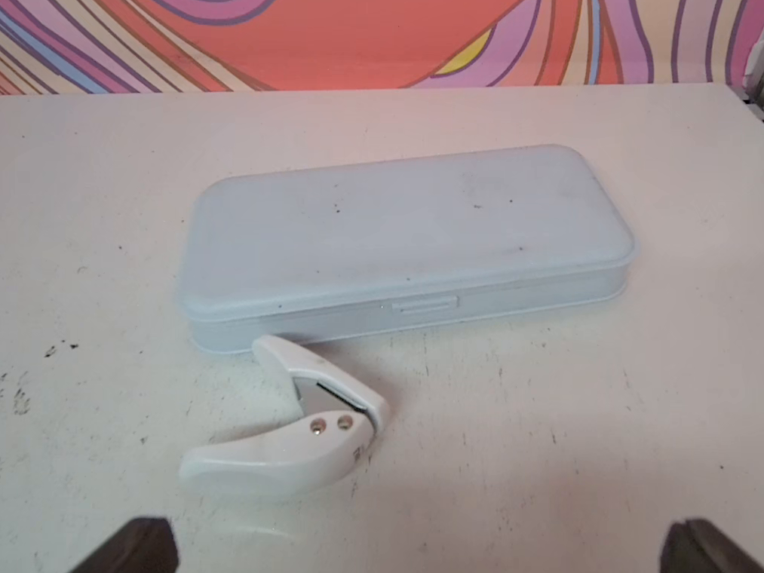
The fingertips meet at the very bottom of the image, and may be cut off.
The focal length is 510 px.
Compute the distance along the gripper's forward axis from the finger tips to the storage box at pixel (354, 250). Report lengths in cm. Approximately 13.6 centimetres.
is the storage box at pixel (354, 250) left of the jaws Yes.
